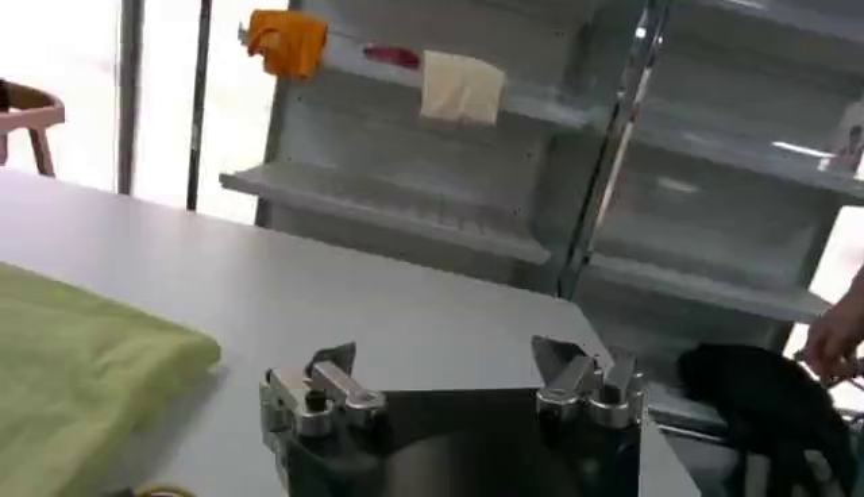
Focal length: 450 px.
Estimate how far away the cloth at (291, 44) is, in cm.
109.8
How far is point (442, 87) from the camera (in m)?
1.096
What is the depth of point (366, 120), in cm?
147.9
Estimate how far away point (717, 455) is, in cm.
123.6
